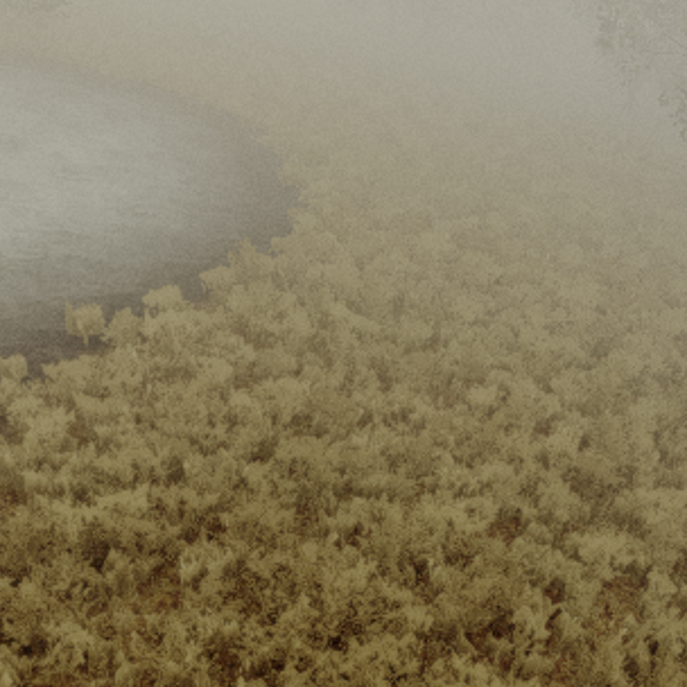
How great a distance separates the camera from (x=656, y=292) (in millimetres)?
14293

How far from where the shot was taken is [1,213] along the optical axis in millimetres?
13056

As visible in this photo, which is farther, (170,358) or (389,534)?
(170,358)

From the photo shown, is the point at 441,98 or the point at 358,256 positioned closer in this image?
the point at 358,256

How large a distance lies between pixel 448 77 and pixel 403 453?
108 feet

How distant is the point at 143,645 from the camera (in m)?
5.50

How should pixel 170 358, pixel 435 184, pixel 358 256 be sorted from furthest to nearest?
pixel 435 184 > pixel 358 256 > pixel 170 358

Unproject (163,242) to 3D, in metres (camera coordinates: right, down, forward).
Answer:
(-3.01, -1.60, 13.15)

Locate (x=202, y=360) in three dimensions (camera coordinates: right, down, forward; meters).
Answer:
(-1.64, 0.26, 8.84)

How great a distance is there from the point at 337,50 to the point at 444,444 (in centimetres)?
3130

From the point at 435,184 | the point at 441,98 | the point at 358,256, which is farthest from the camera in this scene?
the point at 441,98

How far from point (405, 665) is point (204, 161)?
48.8ft

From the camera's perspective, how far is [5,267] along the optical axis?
11.2m

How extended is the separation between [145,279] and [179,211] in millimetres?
3415

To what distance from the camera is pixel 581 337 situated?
11.7 metres

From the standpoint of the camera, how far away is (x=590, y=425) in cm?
933

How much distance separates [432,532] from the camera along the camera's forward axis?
6869 millimetres

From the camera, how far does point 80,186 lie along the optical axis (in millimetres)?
14968

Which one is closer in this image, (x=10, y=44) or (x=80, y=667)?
(x=80, y=667)

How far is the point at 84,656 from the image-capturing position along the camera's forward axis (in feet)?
17.5

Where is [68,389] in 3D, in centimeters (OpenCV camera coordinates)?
(-296, 57, 819)

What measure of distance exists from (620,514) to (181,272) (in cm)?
772

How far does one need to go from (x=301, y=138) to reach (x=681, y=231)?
1024 centimetres
